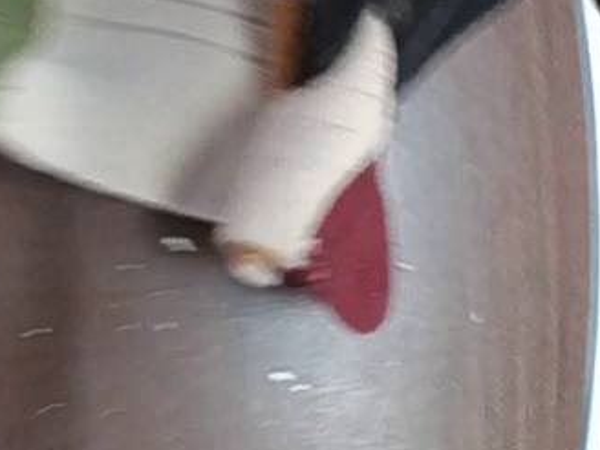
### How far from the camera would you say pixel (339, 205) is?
15 cm.

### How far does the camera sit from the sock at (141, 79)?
16 cm.

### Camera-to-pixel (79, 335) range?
16 cm.

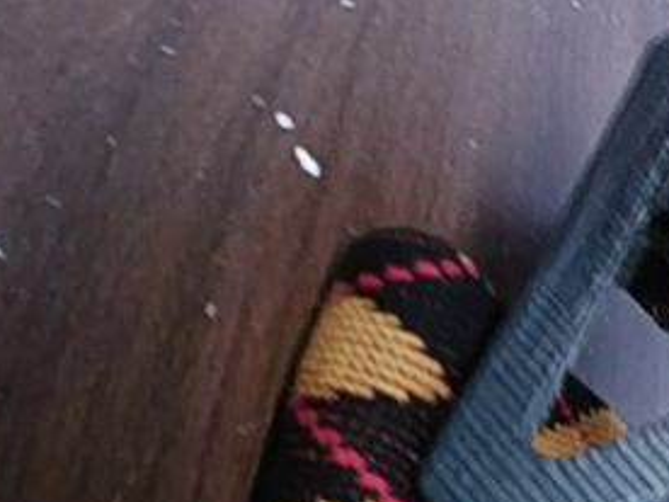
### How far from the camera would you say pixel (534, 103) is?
17 cm.

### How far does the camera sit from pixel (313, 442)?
10 cm.

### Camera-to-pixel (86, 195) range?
10 cm.

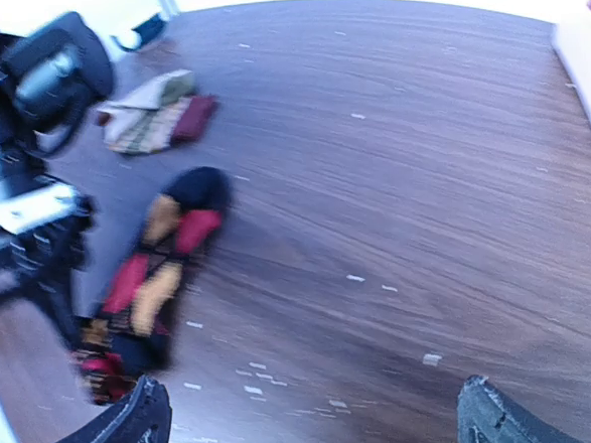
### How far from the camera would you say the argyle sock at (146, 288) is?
23 cm.

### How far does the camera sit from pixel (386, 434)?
15 cm.

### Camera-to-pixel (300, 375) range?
18 cm.

